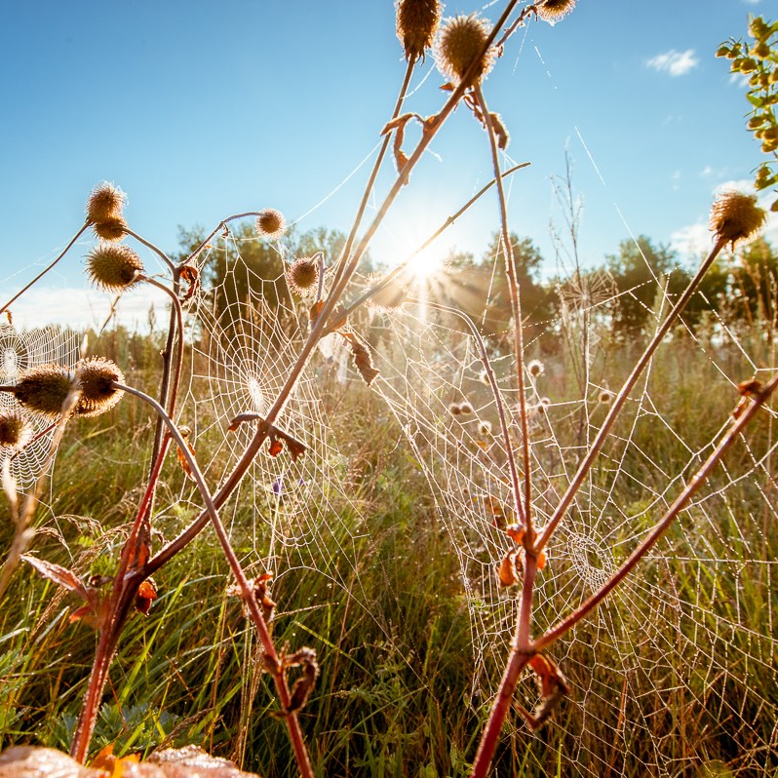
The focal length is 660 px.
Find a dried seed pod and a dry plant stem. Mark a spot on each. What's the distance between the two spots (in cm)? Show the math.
Dried seed pod: pixel (463, 47), depth ≈ 16.8 cm
Dry plant stem: pixel (622, 402), depth ≈ 16.4 cm
Offset in the image plane ≈ 9.7 cm
Depth offset = 16.8 − 16.4 = 0.4 cm
Straight-line distance = √(offset in the image plane² + depth offset²) = √(9.7² + 0.4²) = 9.7 cm
